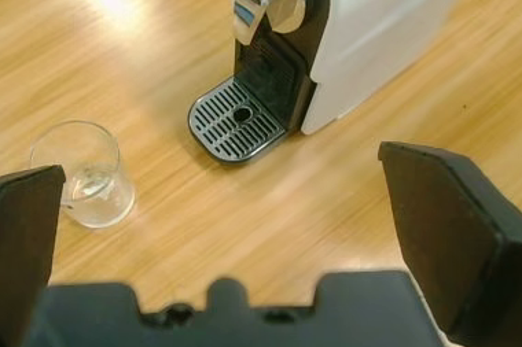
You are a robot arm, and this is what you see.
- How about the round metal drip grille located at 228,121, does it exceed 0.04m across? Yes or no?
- Yes
